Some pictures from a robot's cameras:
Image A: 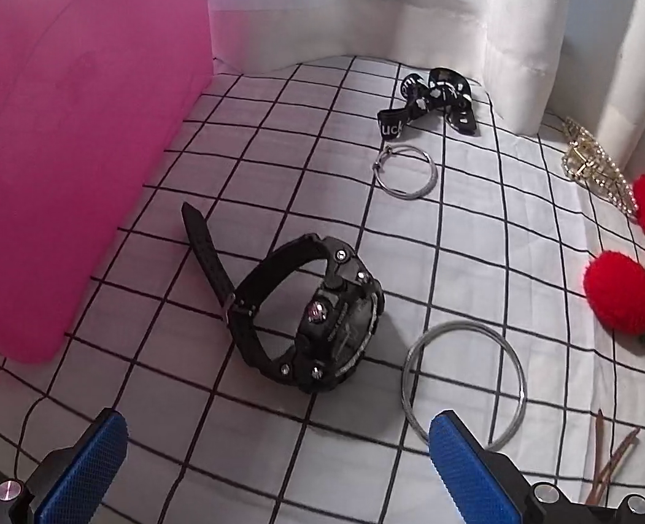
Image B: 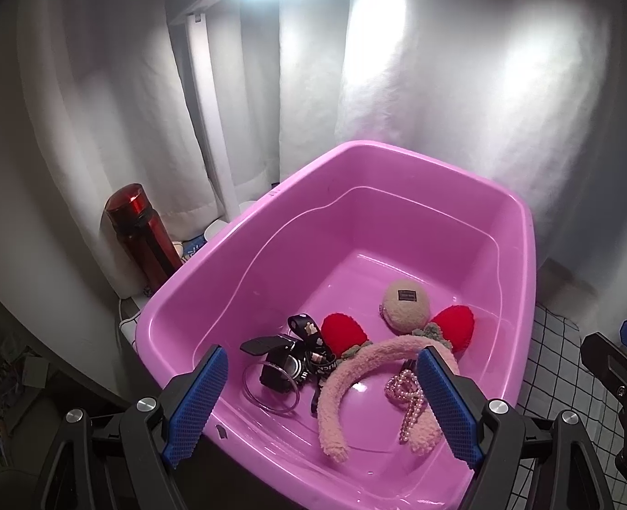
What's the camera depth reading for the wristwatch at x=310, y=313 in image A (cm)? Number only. 13.6
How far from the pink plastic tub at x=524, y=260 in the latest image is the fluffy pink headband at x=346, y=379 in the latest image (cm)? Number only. 22.4
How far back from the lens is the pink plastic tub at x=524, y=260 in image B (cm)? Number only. 19.2
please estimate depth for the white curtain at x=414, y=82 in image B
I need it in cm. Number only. 28.5
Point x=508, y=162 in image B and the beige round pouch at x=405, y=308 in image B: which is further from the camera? beige round pouch at x=405, y=308 in image B
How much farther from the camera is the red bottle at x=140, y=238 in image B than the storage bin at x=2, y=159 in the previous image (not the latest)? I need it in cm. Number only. 22.6
